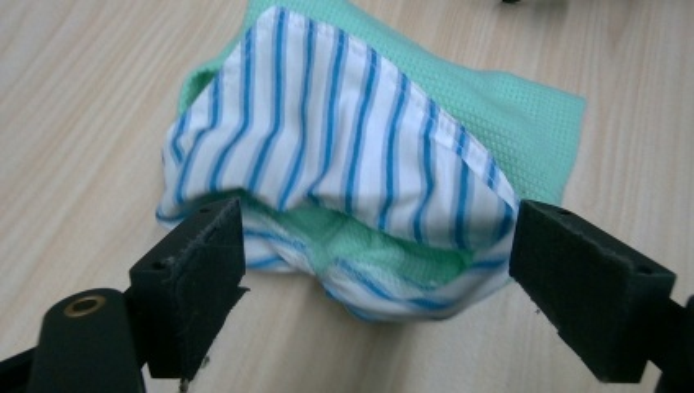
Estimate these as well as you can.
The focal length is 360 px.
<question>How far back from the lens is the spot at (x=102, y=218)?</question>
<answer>0.154 m</answer>
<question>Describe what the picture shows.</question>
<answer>Crumpled blue-and-white striped and mint green fabric lies on a pale wood-grain surface between two black gripper fingers.</answer>
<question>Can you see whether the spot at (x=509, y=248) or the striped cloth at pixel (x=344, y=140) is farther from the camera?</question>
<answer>the striped cloth at pixel (x=344, y=140)</answer>
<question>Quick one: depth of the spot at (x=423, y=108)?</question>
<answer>0.126 m</answer>
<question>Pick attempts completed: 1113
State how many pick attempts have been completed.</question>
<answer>1113 pick attempts</answer>
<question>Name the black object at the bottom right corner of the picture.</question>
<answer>It is a black gripper finger.</answer>
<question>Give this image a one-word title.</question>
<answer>Cloth</answer>
